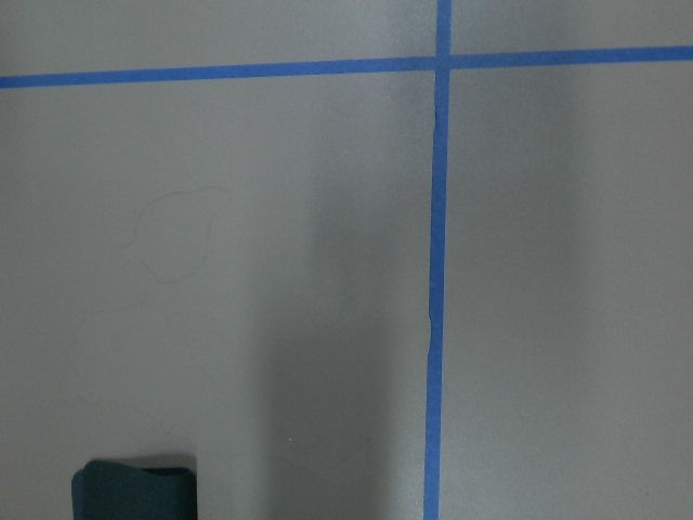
how far away is the surface at (463, 229) from the camera in this shot
Say it as you would aloud. Thirty-two centimetres.
hey which is further back, the surface at (643, 64) or the surface at (220, 351) The surface at (220, 351).
The surface at (297, 256) — depth? Say it as you would aloud. Thirty-four centimetres.
what depth is the surface at (589, 326) at
Say it as you would aloud. Thirty centimetres.
Tell me the distance from the viewpoint to the surface at (420, 389). Say it as you would aloud. Thirty-two centimetres.
Depth of the surface at (272, 400) from the viewer? Say it as you would aloud. Thirty-four centimetres.
